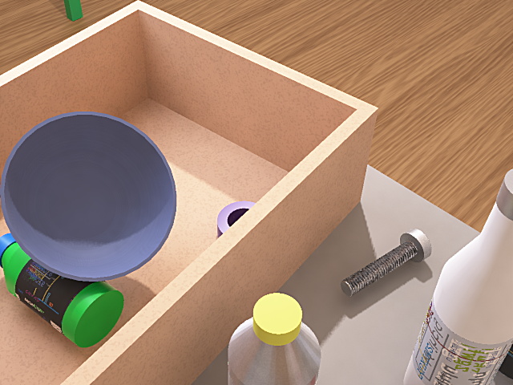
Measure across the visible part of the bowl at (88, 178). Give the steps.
Physical size ≈ 14.1 cm
Edges: (88, 111), (88, 281)
Apparent size = 281 - 111 = 170 px
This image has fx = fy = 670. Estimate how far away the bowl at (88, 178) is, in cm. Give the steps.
Distance from the camera = focal length × physical size / apparent size = 670 × 14.1 / 170 = 55.6 cm
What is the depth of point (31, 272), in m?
0.54
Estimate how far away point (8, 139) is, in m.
0.65
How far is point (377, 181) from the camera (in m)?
0.71
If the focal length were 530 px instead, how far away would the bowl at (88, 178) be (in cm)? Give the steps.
Distance from the camera = focal length × physical size / apparent size = 530 × 14.1 / 170 = 44.0 cm
